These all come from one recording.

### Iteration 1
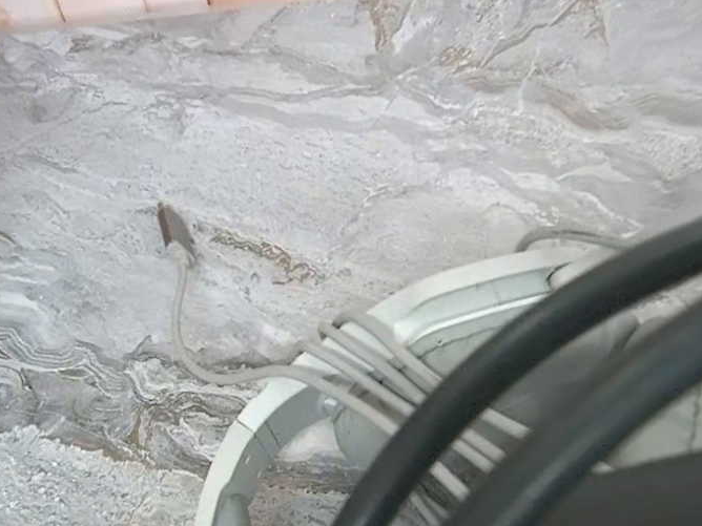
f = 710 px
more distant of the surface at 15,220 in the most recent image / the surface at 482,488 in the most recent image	The surface at 15,220 in the most recent image.

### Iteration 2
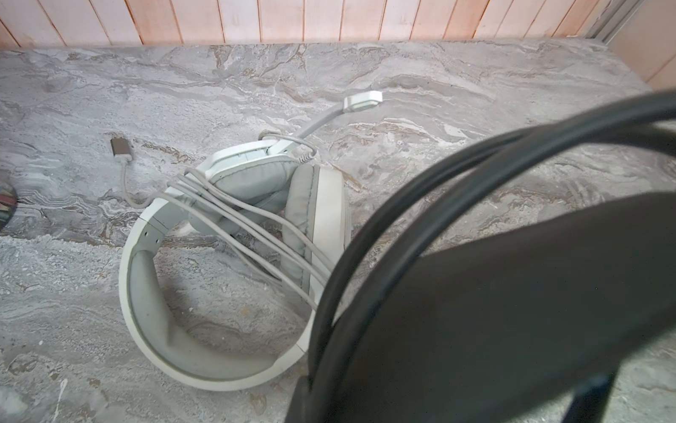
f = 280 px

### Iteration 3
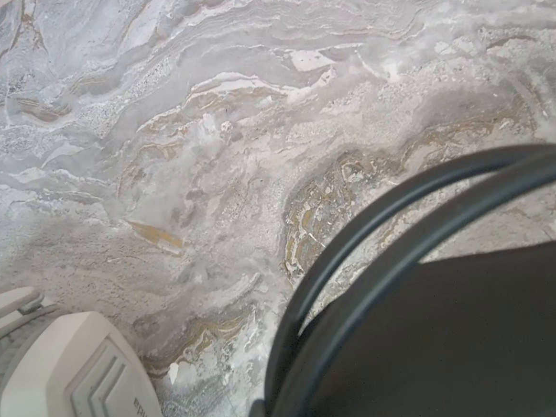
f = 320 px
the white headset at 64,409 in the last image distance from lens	5.2 in.
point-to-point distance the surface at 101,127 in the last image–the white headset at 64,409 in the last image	8.5 in.

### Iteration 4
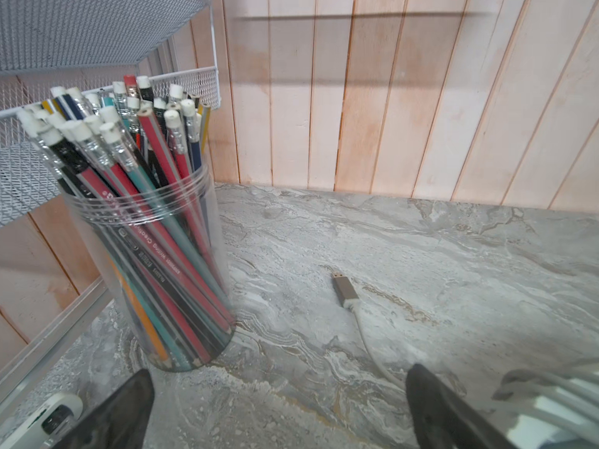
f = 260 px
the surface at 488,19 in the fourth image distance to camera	14.3 in.
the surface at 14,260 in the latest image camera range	9.5 in.
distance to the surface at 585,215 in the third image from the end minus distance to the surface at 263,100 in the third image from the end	-13.2 in.
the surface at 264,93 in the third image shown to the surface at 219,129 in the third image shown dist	1.9 in.
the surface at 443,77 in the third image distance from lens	10.5 in.
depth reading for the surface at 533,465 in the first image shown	2.4 in.
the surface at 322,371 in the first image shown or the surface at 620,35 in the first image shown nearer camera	The surface at 322,371 in the first image shown.
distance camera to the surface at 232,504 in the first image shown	9.6 in.
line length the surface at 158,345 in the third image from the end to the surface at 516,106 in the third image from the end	22.3 in.
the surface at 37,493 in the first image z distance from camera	12.1 in.
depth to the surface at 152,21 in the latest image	10.5 in.
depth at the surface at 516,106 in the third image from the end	19.2 in.
